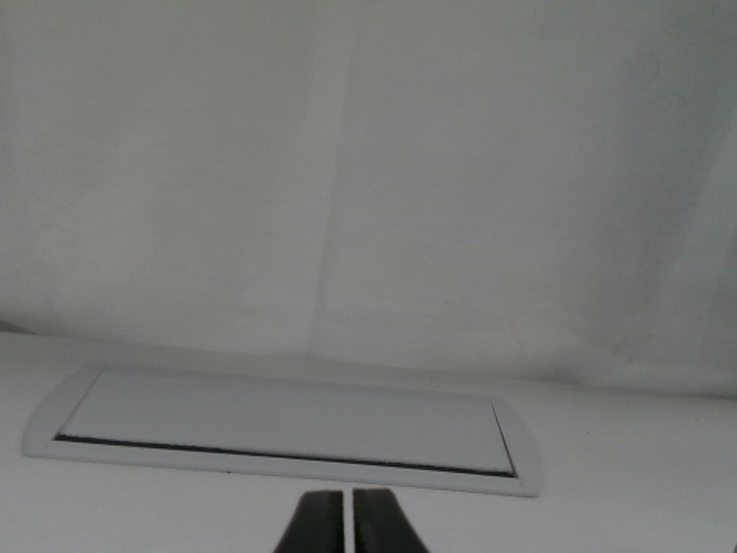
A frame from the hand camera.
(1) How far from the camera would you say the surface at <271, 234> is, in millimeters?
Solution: 544 mm.
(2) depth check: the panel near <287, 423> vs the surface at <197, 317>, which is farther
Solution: The surface at <197, 317>.
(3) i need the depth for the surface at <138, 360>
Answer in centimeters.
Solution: 56.1 cm.
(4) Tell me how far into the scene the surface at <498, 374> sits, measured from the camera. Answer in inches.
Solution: 23.7 in.
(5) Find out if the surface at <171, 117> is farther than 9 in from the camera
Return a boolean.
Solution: True
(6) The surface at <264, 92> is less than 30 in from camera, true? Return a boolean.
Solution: True
